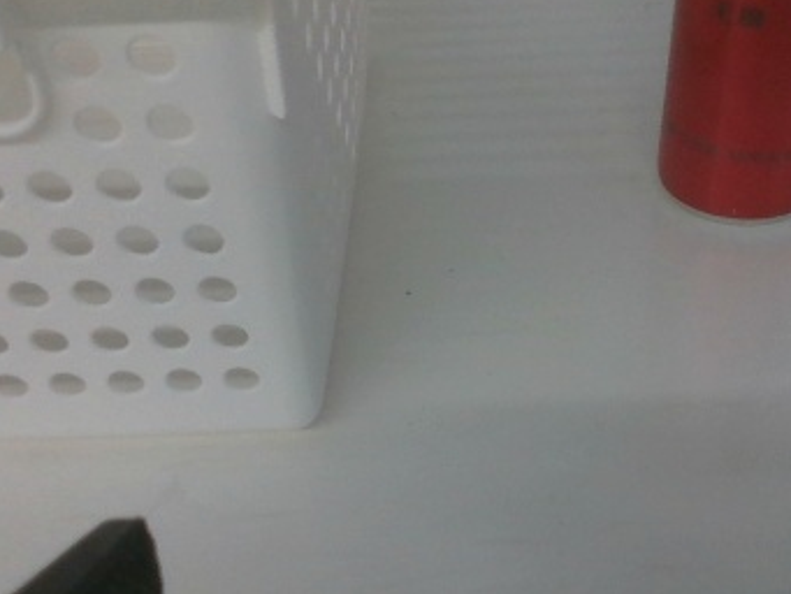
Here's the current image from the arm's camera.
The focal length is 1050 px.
If the frame stays fixed, which way must the picture move to put the dustbin in the centre, right or left? right
Which way should the dustbin be pushed to move it toward the nearest side edge of the photo, left or right? left
